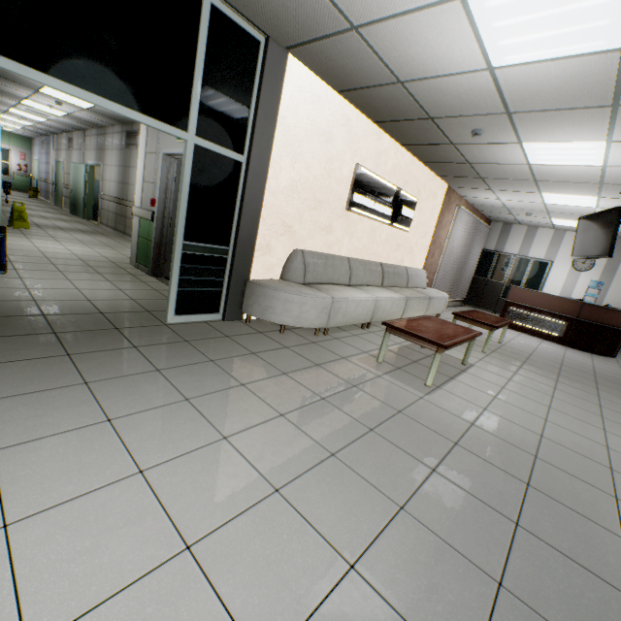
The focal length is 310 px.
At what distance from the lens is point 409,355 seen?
4449 mm

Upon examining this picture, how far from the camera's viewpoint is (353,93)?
167 inches

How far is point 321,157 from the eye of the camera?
4.52 metres

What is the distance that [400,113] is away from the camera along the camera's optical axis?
4.50 meters

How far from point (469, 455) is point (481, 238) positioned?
10.8 m

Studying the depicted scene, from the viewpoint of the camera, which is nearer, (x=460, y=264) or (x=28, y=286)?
(x=28, y=286)

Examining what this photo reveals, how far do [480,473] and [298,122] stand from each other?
168 inches

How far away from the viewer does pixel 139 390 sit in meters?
2.26

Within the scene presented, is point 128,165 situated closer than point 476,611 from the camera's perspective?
No

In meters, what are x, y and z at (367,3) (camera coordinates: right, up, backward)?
(0.48, 2.58, -2.61)

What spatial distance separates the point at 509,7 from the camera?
234cm

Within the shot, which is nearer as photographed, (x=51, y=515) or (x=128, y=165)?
(x=51, y=515)

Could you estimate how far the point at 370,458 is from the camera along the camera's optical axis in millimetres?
2088

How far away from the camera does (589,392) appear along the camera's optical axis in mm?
4609

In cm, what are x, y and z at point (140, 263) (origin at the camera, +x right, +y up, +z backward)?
(-328, 91, -598)

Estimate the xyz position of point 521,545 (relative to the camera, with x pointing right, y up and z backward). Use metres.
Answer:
(1.13, -1.26, -1.67)

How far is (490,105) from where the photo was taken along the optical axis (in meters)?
3.76

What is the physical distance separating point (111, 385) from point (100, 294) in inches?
94.8

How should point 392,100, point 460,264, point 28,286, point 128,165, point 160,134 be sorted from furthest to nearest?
point 460,264, point 128,165, point 160,134, point 392,100, point 28,286

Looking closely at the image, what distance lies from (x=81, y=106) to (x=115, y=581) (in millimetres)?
11017

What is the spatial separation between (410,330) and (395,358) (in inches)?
27.3

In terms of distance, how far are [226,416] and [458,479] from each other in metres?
1.63

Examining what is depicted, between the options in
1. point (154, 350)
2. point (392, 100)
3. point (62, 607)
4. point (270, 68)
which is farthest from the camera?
point (392, 100)
